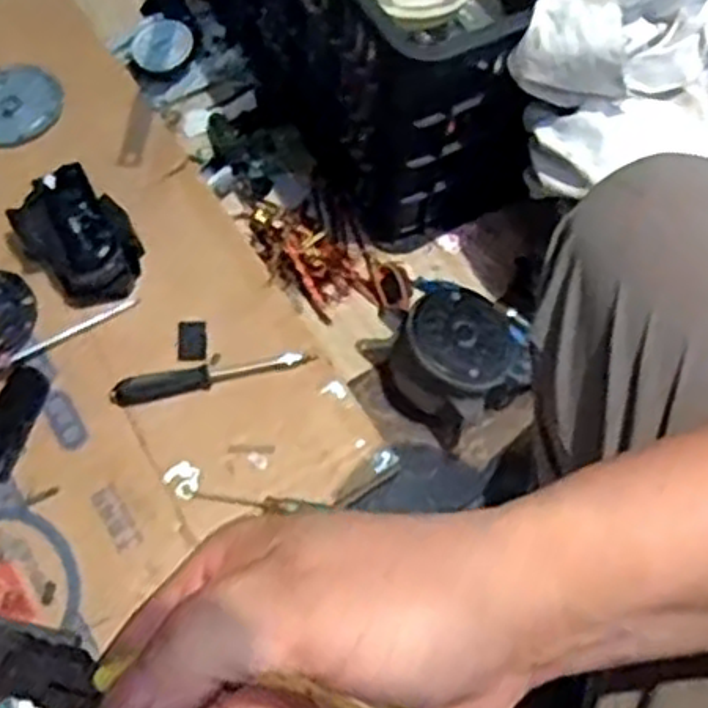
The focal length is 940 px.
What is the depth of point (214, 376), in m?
0.797
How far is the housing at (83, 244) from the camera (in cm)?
84.9
